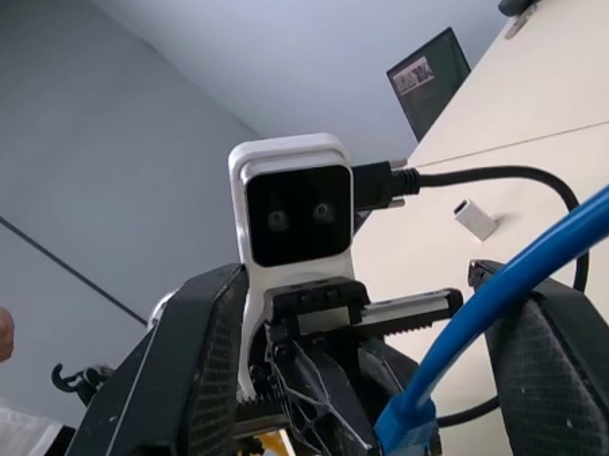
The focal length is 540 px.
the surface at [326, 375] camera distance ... 16.0 cm
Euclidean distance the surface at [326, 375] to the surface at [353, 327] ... 4.0 cm
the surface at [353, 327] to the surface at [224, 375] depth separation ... 12.1 cm
